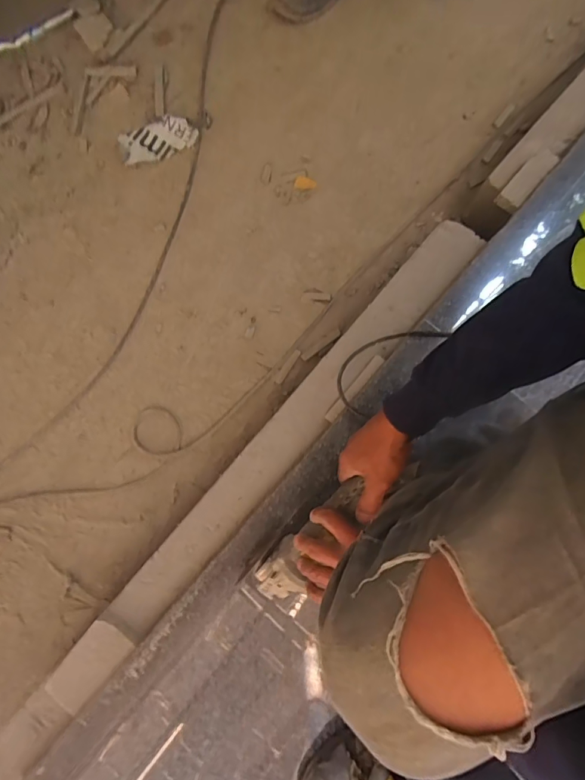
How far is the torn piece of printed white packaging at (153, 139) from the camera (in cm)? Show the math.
Edges: (123, 160), (196, 128)
Real size ≈ 18.2 cm
Size in the image = √((196 - 123)² + (160 - 128)²) = 80 px
Focal length ≈ 420 px
Distance = focal length · real size / size in the image = 420 · 18.2 / 80 = 95.5 cm
